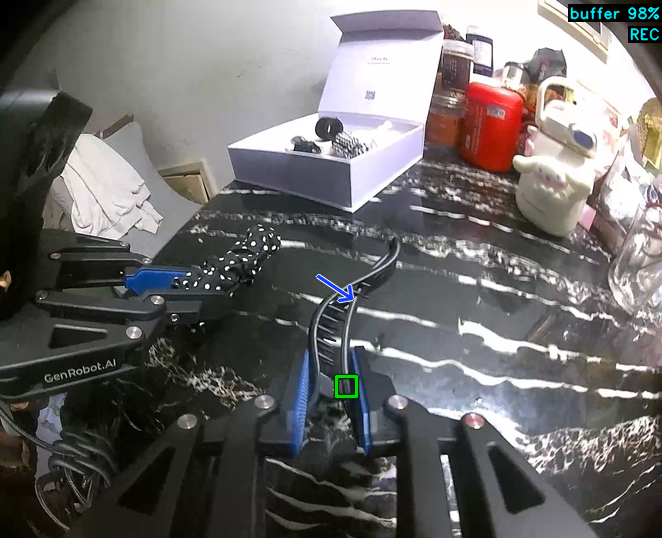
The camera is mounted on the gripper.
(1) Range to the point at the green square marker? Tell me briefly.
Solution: Around 100 mm.
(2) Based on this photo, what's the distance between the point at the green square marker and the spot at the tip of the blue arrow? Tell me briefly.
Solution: About 45 mm, straight-line.
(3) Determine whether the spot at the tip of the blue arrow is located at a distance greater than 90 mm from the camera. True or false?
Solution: true
